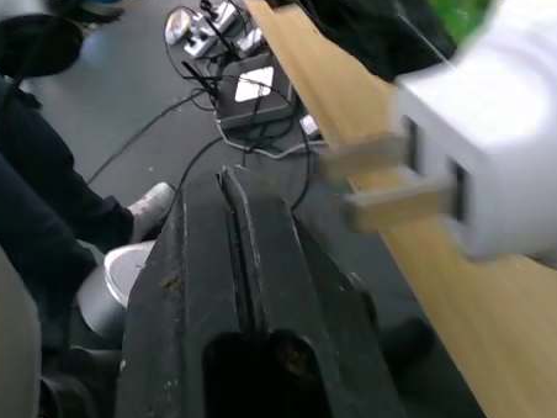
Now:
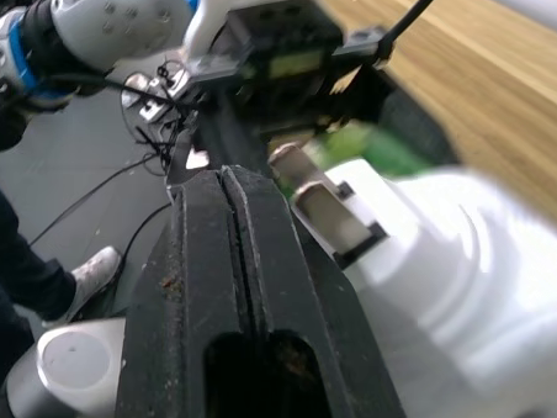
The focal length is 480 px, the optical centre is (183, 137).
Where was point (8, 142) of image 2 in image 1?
[64, 61]
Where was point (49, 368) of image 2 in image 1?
[116, 282]
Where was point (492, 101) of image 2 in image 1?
out of view
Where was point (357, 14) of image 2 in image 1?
out of view
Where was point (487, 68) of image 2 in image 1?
out of view
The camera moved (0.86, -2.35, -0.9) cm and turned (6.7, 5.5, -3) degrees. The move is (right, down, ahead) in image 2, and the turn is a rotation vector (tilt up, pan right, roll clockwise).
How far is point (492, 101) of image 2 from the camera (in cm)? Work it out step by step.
Match in image 1: out of view, so can't triangulate
Depth by eye: about 37.9 cm
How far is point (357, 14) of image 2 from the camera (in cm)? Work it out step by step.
Match in image 1: out of view, so can't triangulate
Depth by eye: about 53.4 cm
